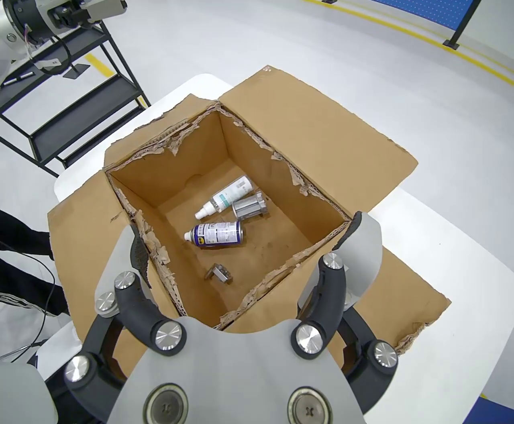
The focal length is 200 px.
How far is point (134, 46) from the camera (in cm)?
217.1
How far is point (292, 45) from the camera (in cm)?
183.3
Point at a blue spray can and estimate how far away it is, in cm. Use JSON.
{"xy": [217, 234], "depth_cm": 37.0}
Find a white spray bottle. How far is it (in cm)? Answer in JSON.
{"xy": [227, 196], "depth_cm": 40.5}
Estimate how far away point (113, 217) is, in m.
0.28
